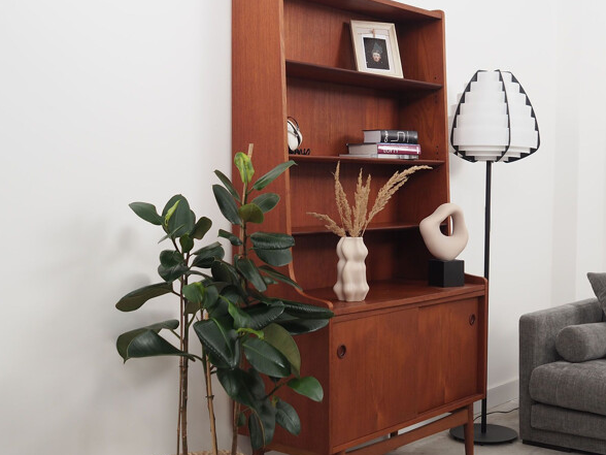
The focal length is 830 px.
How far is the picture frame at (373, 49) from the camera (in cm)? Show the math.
Endpoints: (376, 21), (376, 74)
Real size ≈ 24.0 cm
Size in pixels = 74 − 21 = 53 px
Distance from the camera = focal length × real size / size in pixels = 830 × 24.0 / 53 = 375.8 cm
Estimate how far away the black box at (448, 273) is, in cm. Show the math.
Endpoints: (428, 273), (464, 273)
Real size ≈ 16.8 cm
Size in pixels = 464 − 428 = 36 px
Distance from the camera = focal length × real size / size in pixels = 830 × 16.8 / 36 = 387.3 cm
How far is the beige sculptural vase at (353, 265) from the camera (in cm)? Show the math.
Endpoints: (353, 236), (350, 302)
Real size ≈ 26.4 cm
Size in pixels = √((353 − 350)² + (302 − 236)²) = 66 px
Distance from the camera = focal length × real size / size in pixels = 830 × 26.4 / 66 = 332.0 cm
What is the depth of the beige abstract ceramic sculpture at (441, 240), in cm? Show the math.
Endpoints: (446, 202), (446, 261)
Real size ≈ 26.9 cm
Size in pixels = 261 − 202 = 59 px
Distance from the camera = focal length × real size / size in pixels = 830 × 26.9 / 59 = 378.4 cm
